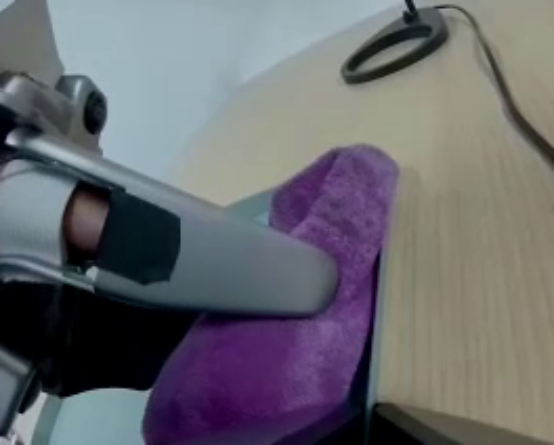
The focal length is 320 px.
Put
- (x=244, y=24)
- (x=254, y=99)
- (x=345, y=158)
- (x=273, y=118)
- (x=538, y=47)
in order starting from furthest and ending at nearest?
(x=244, y=24) → (x=254, y=99) → (x=273, y=118) → (x=538, y=47) → (x=345, y=158)

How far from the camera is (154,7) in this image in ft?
2.83

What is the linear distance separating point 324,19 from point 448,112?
68.2 centimetres

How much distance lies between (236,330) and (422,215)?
0.10 m

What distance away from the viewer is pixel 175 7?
2.775 feet

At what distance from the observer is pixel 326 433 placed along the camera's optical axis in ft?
0.25

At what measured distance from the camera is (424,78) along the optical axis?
0.860 feet

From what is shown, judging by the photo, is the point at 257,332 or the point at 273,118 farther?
the point at 273,118

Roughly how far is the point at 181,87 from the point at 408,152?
0.99 metres

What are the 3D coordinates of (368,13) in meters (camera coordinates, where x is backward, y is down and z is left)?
(-0.679, -0.508, -0.188)

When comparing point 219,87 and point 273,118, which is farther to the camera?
point 219,87

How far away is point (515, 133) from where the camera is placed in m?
0.14

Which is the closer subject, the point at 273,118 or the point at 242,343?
the point at 242,343

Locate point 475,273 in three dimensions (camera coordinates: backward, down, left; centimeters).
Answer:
(-10.5, 1.9, -7.6)

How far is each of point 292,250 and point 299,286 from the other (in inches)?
0.44

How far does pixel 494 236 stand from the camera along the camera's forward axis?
11.0 centimetres

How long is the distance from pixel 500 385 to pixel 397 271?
69 millimetres

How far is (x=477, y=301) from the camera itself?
9.7cm

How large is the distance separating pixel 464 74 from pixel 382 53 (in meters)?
0.20

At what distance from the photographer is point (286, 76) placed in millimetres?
639

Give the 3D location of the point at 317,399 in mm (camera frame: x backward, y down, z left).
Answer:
(-94, 57, -11)

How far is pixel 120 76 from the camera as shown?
3.512ft

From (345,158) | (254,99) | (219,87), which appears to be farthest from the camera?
(219,87)
